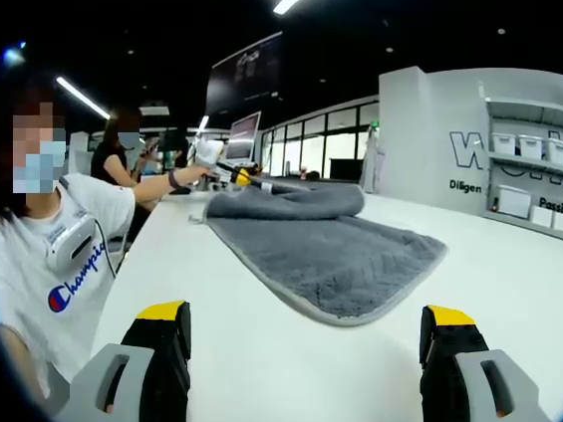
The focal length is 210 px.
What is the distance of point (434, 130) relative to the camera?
6.895ft

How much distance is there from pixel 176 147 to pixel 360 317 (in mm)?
3345

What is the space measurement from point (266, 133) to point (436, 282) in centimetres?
670.4

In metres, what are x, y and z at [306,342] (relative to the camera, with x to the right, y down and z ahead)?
(0.014, 0.086, 0.117)

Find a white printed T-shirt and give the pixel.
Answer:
(41, 262)

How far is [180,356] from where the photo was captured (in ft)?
0.224

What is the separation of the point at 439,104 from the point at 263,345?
10.458 feet

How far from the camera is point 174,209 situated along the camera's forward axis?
51.4 centimetres

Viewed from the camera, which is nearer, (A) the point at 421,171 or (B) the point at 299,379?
(B) the point at 299,379

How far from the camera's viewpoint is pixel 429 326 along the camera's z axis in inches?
2.87

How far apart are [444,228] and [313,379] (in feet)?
1.770

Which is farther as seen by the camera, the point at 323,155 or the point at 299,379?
the point at 323,155

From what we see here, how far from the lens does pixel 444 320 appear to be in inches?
2.66

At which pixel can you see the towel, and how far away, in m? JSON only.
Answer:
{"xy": [319, 247], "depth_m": 0.284}

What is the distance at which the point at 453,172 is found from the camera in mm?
1955

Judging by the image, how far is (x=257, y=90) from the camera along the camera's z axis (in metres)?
0.836

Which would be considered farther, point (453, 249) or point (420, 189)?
point (420, 189)

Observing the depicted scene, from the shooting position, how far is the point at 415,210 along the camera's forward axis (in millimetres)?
698

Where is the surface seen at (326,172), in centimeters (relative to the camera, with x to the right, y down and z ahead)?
(104.3, -90.2, 480.4)
